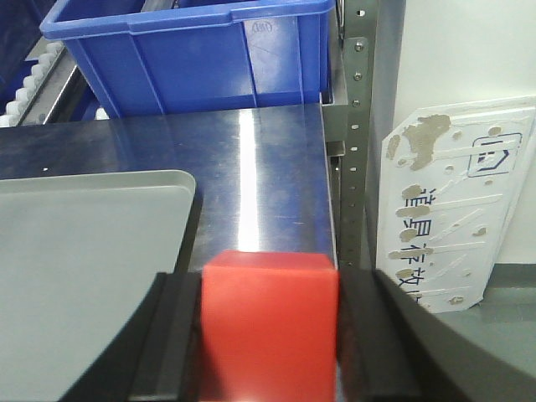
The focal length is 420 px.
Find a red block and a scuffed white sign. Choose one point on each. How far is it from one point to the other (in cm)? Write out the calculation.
Red block: at (270, 311), depth ≈ 9.9 cm
Scuffed white sign: at (444, 202), depth ≈ 94.6 cm
Gap in the image plane ≈ 39.7 cm
Depth gap = 94.6 - 9.9 = 84.7 cm
Straight-line distance = √(gap in the image plane² + depth gap²) = √(39.7² + 84.7²) = 93.5 cm
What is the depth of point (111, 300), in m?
0.364
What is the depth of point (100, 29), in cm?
49.7
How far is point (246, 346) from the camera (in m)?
0.100
